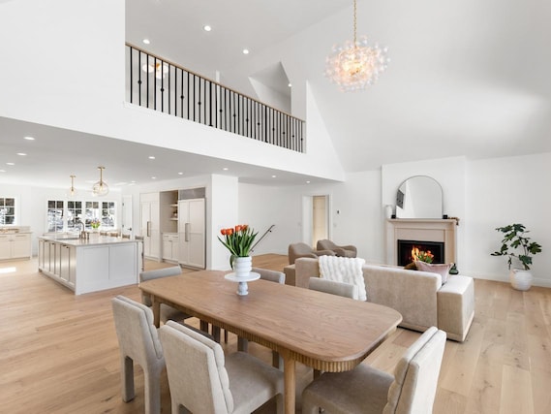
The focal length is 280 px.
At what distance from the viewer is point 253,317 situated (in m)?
1.72

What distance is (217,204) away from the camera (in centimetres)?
654

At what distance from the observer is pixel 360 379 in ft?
5.23

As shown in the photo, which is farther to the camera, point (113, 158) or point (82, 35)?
point (113, 158)

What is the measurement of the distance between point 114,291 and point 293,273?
10.8 feet

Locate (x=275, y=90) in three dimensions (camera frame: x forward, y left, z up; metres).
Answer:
(7.97, 0.00, 3.26)

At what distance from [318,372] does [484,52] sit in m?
5.23

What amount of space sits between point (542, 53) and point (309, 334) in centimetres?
542

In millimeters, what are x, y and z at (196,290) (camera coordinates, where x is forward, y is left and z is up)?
(2315, 649, -680)

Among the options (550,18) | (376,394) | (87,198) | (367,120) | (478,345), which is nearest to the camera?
(376,394)

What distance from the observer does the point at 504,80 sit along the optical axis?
4659 millimetres

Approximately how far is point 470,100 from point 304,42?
3.31 metres

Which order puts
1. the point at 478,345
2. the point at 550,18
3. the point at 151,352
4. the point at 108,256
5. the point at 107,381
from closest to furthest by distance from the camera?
the point at 151,352, the point at 107,381, the point at 478,345, the point at 550,18, the point at 108,256

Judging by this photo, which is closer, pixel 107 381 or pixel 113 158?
pixel 107 381

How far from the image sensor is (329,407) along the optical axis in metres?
1.43

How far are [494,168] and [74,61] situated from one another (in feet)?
24.8

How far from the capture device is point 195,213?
7.06m

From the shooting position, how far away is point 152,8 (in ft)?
16.0

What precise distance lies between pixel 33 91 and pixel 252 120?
418 cm

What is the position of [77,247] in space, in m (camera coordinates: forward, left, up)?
(4.92, 3.45, -0.71)

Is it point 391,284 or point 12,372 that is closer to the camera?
point 12,372

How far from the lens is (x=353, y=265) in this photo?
3.70m

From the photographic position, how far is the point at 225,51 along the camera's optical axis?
6.40 m
